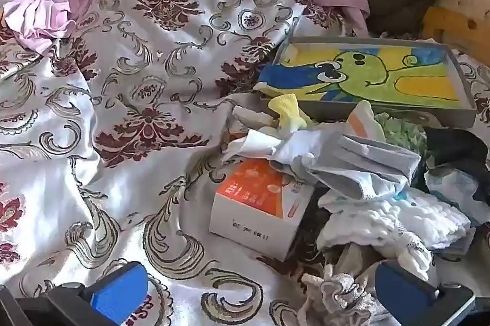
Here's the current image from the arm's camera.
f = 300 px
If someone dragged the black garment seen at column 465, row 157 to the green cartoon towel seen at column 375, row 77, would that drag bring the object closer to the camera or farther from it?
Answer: Farther
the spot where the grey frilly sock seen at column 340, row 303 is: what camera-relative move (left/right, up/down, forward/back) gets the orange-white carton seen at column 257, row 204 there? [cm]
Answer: Right 6.0 centimetres, down 6.7 centimetres, back 7.1 centimetres
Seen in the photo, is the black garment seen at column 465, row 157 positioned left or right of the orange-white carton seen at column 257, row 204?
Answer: Right
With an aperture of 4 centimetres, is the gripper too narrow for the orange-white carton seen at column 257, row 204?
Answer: Yes
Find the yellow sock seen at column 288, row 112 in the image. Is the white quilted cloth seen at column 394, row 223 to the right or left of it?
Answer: Right
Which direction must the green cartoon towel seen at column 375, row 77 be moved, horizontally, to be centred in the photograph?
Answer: Left
